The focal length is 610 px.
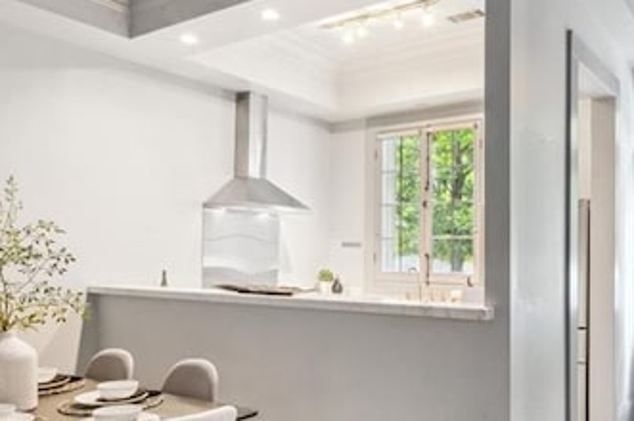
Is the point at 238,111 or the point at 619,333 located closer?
the point at 619,333

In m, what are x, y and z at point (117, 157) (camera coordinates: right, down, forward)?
(-1.40, -0.35, 4.58)

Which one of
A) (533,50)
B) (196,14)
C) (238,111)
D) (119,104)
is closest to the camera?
(533,50)

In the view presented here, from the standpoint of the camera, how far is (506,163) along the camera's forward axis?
2511mm

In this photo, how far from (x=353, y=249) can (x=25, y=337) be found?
3.10 meters

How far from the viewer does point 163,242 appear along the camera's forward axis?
4.83 metres

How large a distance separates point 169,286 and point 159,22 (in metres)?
1.90

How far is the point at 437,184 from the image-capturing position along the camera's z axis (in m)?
5.75

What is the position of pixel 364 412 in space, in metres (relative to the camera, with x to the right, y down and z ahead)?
(0.23, 0.96, 2.82)

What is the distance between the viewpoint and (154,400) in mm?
2407

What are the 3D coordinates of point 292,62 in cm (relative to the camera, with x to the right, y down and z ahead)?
(-20, -128, 561)

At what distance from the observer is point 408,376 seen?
105 inches

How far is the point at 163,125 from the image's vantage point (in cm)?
492

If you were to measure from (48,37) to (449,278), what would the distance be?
3625 mm

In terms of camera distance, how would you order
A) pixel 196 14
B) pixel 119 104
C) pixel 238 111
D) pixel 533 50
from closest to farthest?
pixel 533 50
pixel 196 14
pixel 119 104
pixel 238 111

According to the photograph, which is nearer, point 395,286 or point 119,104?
point 119,104

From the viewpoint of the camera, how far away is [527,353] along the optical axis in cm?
257

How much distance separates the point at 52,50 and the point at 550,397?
3.72 metres

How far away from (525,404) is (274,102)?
3.95 m

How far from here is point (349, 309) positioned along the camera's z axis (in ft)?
9.43

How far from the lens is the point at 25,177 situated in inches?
161

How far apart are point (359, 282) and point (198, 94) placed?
2301 mm

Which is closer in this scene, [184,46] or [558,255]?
[558,255]
